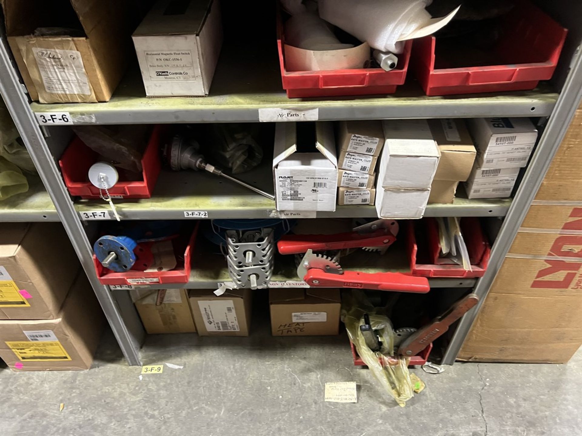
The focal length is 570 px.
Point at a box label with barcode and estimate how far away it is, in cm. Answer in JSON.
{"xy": [219, 315], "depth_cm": 151.5}
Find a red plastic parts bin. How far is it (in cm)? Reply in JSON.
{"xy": [341, 77], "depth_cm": 100.9}
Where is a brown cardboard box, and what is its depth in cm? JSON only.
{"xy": [304, 312], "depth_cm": 150.0}
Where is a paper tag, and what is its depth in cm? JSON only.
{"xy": [38, 351], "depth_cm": 145.7}
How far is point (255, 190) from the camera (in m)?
1.190
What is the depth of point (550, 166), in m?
1.106
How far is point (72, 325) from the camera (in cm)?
143.5
